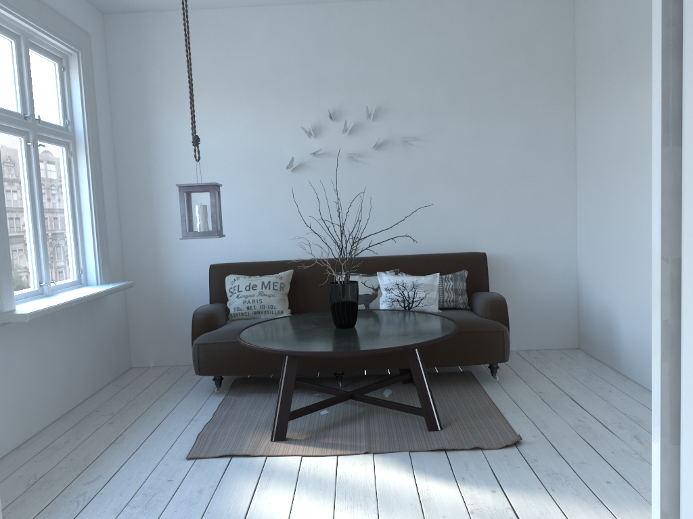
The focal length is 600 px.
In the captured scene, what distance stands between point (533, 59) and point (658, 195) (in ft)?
13.1

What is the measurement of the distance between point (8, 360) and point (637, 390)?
365cm

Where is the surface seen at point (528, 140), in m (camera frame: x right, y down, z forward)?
(1.44, -1.02, 4.73)

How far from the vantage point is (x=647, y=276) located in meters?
3.68

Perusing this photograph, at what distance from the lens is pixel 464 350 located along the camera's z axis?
12.8 ft

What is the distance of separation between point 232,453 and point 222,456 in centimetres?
6

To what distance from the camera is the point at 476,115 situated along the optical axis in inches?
186

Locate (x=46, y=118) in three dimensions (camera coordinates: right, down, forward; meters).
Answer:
(-1.94, -0.98, 3.87)

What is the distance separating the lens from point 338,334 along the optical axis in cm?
338

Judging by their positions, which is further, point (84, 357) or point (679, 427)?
point (84, 357)

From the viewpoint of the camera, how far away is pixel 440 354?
3.89 m

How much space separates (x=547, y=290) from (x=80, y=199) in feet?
11.8

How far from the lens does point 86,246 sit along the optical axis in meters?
4.21

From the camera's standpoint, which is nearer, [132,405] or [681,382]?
[681,382]

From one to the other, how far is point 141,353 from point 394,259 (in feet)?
7.25

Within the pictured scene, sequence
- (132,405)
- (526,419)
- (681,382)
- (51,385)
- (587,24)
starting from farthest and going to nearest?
1. (587,24)
2. (132,405)
3. (51,385)
4. (526,419)
5. (681,382)

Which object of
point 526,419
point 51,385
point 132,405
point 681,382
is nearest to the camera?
point 681,382

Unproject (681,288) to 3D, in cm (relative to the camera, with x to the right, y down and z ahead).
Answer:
(61, 3, 110)

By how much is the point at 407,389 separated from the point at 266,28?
2.95 metres

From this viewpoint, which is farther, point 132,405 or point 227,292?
point 227,292

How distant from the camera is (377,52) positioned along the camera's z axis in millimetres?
4678

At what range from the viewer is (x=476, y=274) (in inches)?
180

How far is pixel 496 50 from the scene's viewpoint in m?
4.67
